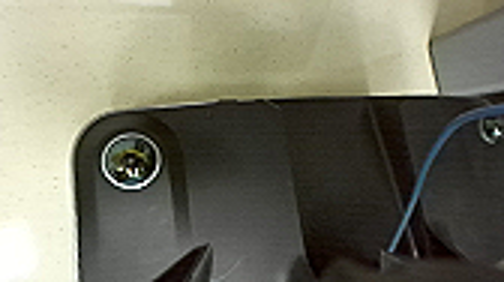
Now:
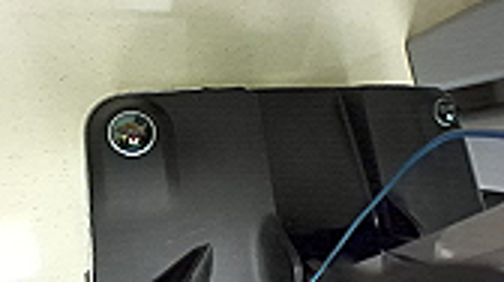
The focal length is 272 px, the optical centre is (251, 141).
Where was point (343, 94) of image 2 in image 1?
[374, 104]
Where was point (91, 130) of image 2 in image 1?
[80, 157]
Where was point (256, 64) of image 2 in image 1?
[269, 66]
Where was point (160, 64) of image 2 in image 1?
[163, 66]
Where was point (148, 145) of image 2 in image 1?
[150, 177]
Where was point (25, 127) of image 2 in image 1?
[10, 138]
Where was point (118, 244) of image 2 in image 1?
out of view
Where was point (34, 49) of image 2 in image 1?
[20, 49]
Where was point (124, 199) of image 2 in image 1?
[121, 243]
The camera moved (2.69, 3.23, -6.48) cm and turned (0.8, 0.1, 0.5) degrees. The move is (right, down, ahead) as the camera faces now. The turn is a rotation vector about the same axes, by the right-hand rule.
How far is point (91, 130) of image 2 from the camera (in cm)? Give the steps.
Match in image 1: (80, 157)
Lens distortion: small
Corrected for the turn = (80, 157) rotated by (-0.8, -0.1, -0.5) degrees = (79, 162)
Disparity in y = 162 - 130 = 32 px
Pixels from centre = 162 - 141 = 21 px
Depth = (focal length × move down - pixels from centre × move ahead) / disparity = (272 × 3.23 - 21 × (-6.48)) / 32 = (878.56 - (-136.08)) / 32 = 1014.64 / 32 = 31.7 cm
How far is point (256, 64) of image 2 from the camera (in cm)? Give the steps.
Match in image 1: (269, 66)
Lens distortion: small
Corrected for the turn = (269, 66) rotated by (-0.8, -0.1, -0.5) degrees = (268, 70)
Disparity in x = 268 - 256 = 12 px
Pixels from centre = 268 - 251 = 17 px
Depth = (focal length × move right - pixels from centre × move ahead) / disparity = (272 × 2.69 - 17 × (-6.48)) / 12 = (731.68 - (-110.16)) / 12 = 841.84 / 12 = 70.2 cm
